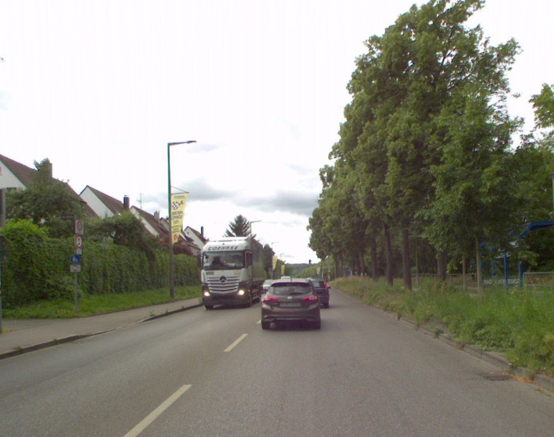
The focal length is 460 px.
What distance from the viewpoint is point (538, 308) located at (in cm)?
846

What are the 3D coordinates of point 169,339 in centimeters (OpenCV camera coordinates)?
(-280, 317, 1214)

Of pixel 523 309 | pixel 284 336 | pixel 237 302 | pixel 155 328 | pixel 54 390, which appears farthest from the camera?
pixel 237 302

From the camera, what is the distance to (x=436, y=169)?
567 inches

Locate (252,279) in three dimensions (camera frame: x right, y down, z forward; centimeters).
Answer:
(-136, 348, 2651)

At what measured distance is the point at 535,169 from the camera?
4164 cm

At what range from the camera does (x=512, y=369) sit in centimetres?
687

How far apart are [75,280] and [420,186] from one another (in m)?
17.0

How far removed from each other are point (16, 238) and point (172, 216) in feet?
42.7

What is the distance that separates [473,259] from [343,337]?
585 centimetres

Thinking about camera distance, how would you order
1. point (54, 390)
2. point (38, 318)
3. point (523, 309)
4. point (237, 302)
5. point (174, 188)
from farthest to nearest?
1. point (174, 188)
2. point (237, 302)
3. point (38, 318)
4. point (523, 309)
5. point (54, 390)

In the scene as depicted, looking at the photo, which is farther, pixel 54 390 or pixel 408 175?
pixel 408 175

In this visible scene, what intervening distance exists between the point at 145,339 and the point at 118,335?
2.11 meters

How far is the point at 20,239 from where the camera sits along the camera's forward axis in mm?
20950

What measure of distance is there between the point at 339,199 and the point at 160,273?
1480 centimetres

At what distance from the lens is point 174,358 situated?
9.08 m

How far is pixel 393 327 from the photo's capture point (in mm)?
13364

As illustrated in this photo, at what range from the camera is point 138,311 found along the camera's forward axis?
73.6 ft

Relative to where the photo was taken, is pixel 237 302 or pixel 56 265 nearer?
pixel 56 265

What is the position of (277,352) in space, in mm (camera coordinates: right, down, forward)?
(25, 2698, 9255)

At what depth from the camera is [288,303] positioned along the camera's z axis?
13051 mm

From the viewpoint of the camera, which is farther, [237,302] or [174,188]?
[174,188]

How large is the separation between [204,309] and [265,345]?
52.6ft
